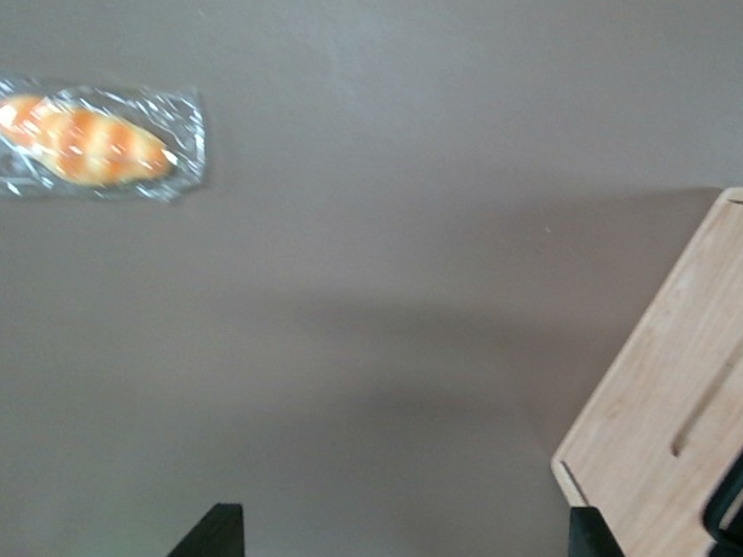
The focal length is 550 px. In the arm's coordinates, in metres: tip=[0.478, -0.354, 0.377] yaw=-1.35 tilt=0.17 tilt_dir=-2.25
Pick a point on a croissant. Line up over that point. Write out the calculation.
Croissant: pixel (93, 148)
Going straight down, the gripper lands at: (385, 248)
Gap right in the picture ≈ -0.228 m
Gap up in the picture ≈ 0.094 m
Picture right, in the arm's axes = (cos(yaw), sin(yaw)) = (cos(-1.35), sin(-1.35)) = (0.219, -0.976)
Picture up, in the arm's axes = (-sin(yaw), cos(yaw)) = (0.976, 0.219)
Move = gap right × picture right + gap up × picture up = -0.228 × (0.219, -0.976) + 0.094 × (0.976, 0.219) = (0.042, 0.243) m
Target = tip + move = (0.478, -0.354) + (0.042, 0.243) = (0.520, -0.111) m
Distance to move = √(0.042² + 0.243²) = 0.247 m
Lined up before the move (within 0.02 m)? 0.247 ≥ 0.02, so no
